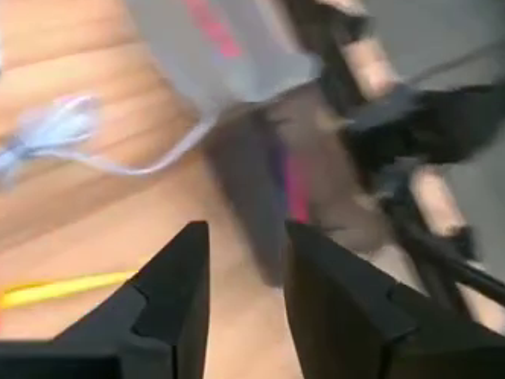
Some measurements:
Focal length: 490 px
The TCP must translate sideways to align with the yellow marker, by 0.139 m to the left.
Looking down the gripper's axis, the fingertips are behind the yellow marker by 0.222 m.
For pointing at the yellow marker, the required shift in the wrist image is down.
